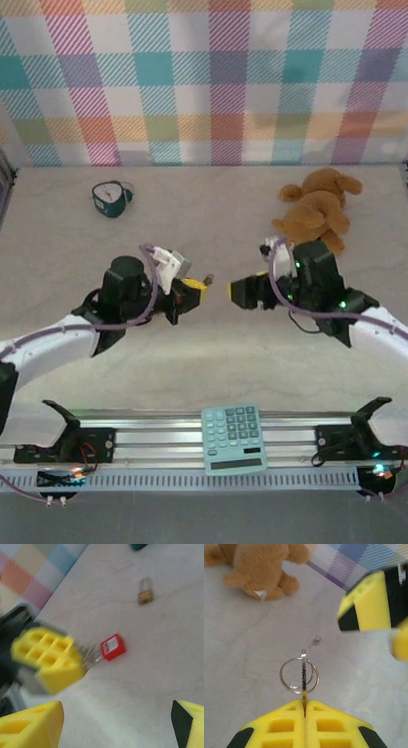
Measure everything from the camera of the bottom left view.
Teleop check — nudging the hand 380 millimetres forward, would it still be short of the red square padlock seen at (113, 646)?
[A] No
[B] Yes
[A]

Could you tell me how far to the left or right the red square padlock seen at (113, 646) is from the fingers?
Left: 6 millimetres.

